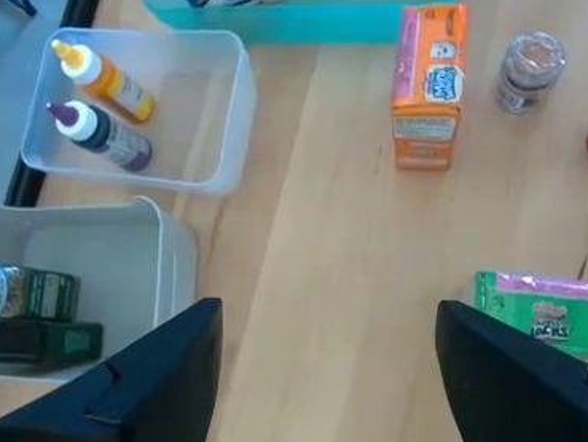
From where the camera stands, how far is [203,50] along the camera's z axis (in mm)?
439

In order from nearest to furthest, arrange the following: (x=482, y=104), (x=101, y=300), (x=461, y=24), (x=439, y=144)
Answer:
1. (x=461, y=24)
2. (x=439, y=144)
3. (x=482, y=104)
4. (x=101, y=300)

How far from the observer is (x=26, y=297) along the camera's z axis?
395 mm

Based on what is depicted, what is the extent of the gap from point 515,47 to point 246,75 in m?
0.20

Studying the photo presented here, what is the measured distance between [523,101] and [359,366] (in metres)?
0.24

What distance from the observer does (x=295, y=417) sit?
406 millimetres

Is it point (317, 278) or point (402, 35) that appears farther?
point (317, 278)

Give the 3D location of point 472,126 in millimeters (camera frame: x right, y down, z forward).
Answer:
(142, -75, 417)

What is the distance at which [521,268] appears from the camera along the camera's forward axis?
389mm

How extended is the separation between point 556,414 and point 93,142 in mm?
399

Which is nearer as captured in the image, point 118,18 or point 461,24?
point 461,24

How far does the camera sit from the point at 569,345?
26.1 cm

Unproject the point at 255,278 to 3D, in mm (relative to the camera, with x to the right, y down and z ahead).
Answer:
(-33, 49, 434)

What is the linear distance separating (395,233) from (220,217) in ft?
0.49

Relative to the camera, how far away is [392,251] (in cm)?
41.3

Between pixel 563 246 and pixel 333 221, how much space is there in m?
0.17

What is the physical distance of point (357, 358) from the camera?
0.40 meters

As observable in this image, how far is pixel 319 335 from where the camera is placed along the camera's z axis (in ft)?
1.36

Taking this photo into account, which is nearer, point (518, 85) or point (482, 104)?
point (518, 85)

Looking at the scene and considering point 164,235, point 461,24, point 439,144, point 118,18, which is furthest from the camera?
point 118,18

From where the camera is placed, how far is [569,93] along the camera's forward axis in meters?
0.40

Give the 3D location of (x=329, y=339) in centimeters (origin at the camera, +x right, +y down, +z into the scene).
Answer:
(2.8, 9.4, 41.1)

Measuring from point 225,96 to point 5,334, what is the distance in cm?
26.7
